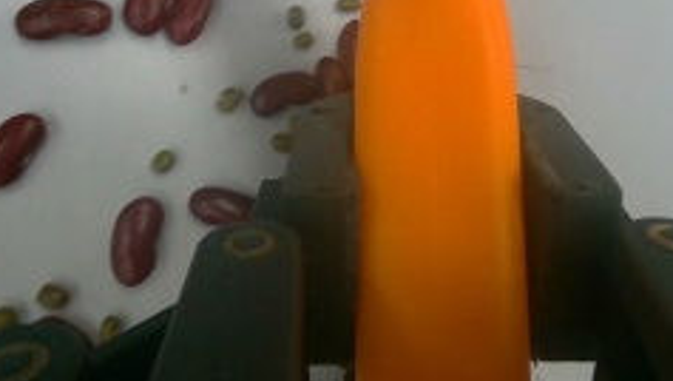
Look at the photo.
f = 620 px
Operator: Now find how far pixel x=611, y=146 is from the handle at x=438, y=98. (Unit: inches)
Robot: approx 3.8 inches
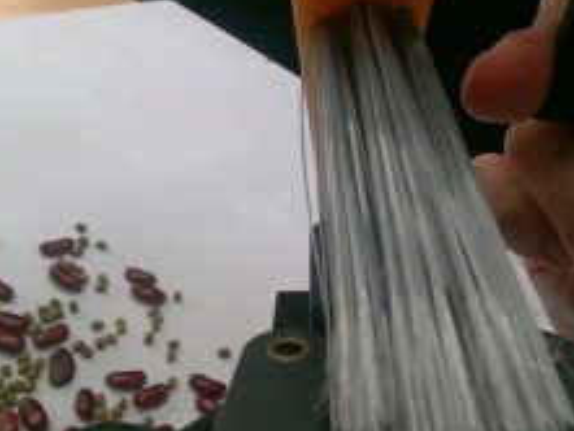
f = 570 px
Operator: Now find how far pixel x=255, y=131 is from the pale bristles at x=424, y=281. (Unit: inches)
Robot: approx 14.5 inches
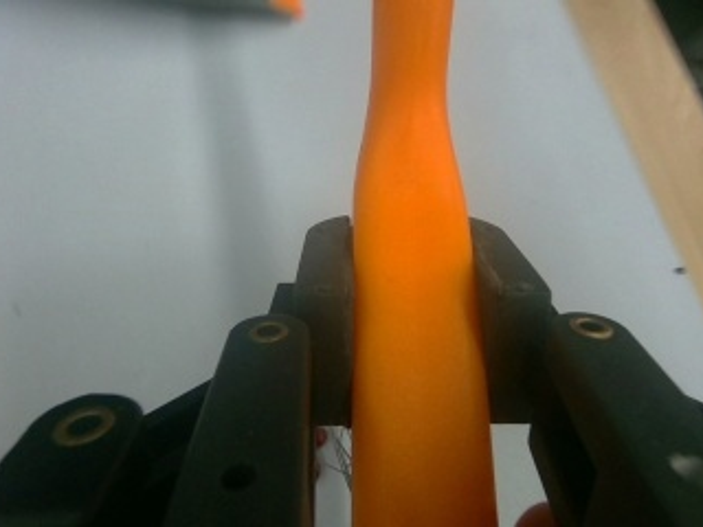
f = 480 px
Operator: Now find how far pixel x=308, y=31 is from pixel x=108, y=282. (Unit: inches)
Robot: approx 5.7 inches
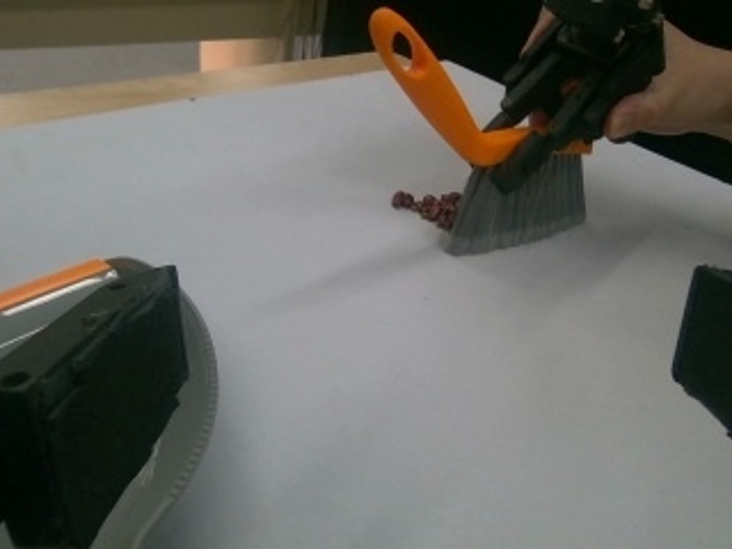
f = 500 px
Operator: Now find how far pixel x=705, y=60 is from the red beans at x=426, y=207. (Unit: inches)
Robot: approx 8.1 inches
